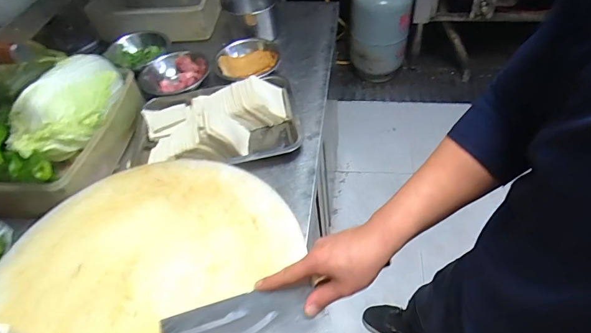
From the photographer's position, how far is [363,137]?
74.00 inches

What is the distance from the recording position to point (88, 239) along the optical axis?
1.955 feet

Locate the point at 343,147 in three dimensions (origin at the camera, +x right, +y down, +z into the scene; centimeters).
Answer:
(24.4, -9.4, 180.3)

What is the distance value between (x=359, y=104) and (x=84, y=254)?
1.670 meters

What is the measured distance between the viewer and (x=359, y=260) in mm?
429

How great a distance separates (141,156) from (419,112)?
1.542 metres

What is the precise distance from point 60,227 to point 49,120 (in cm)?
18.7

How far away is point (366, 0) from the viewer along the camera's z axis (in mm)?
1774

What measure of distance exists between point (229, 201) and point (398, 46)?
165.7 cm

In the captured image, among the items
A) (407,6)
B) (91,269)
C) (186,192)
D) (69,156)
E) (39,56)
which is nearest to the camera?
(91,269)

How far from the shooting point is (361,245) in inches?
17.09

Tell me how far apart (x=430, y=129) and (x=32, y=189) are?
167.7cm

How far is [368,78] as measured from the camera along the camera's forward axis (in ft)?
6.740

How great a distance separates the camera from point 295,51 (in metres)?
1.017

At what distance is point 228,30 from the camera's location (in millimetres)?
1161

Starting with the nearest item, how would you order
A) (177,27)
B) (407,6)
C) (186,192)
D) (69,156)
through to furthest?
(186,192) → (69,156) → (177,27) → (407,6)

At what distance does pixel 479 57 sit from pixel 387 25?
64.1 centimetres

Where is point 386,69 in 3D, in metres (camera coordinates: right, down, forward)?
(0.532, -0.561, 2.060)

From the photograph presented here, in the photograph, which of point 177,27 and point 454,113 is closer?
point 177,27

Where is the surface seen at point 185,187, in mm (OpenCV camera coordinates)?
(-184, 35, 646)

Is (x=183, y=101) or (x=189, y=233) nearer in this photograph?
(x=189, y=233)

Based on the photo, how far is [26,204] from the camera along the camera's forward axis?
717 millimetres

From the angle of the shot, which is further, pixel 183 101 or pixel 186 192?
pixel 183 101
